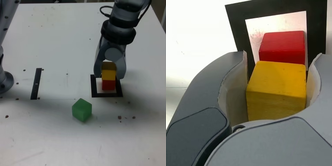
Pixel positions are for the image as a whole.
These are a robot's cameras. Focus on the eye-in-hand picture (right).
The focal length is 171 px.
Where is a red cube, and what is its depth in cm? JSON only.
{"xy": [282, 46], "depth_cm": 15.3}
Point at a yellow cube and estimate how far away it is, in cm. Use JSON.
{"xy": [276, 90], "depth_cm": 10.8}
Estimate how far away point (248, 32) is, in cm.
18.9
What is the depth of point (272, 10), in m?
0.170
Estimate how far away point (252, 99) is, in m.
0.114
